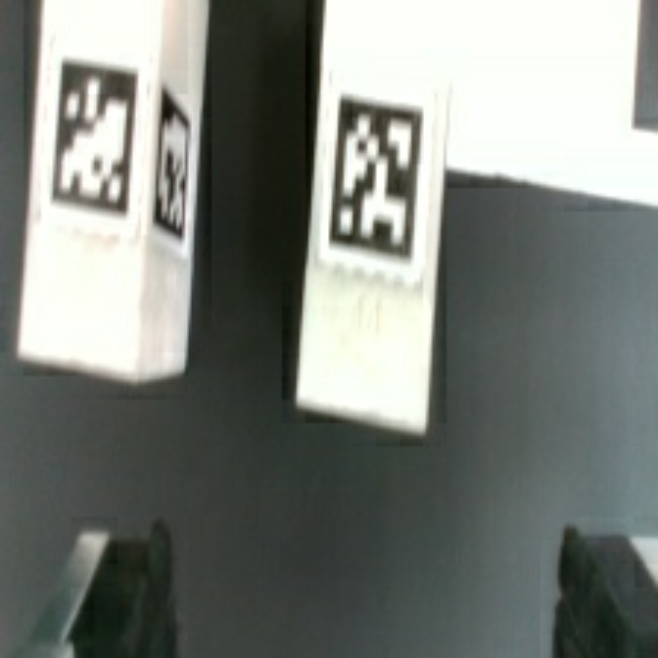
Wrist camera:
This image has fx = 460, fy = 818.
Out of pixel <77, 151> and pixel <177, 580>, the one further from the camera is pixel <177, 580>.
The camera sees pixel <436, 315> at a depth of 13.7 cm.
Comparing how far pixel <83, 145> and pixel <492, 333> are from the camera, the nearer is pixel <83, 145>.
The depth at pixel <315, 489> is 13.9 cm.
